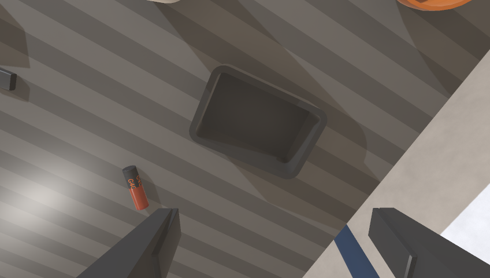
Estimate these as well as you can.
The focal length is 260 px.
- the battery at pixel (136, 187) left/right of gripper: left
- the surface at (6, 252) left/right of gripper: left
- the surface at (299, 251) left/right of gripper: right
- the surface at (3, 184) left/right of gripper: left
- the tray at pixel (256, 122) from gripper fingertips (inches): 7.0
